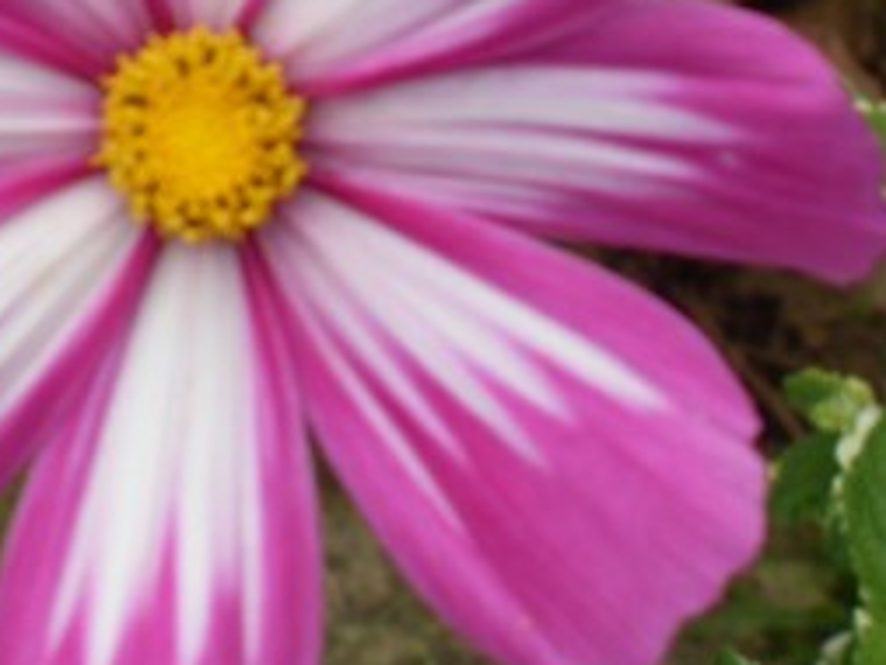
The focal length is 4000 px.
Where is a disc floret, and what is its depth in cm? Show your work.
Location: (201, 134)
Edge pixels: (148, 40), (250, 229)
Apparent size = √((250 − 148)² + (229 − 40)²) = 215 px
Actual size ≈ 1.2 cm
Depth = focal length × actual size / apparent size = 4000 × 1.2 / 215 = 22.3 cm
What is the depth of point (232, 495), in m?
0.221
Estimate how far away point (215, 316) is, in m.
0.225
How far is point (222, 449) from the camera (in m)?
0.222
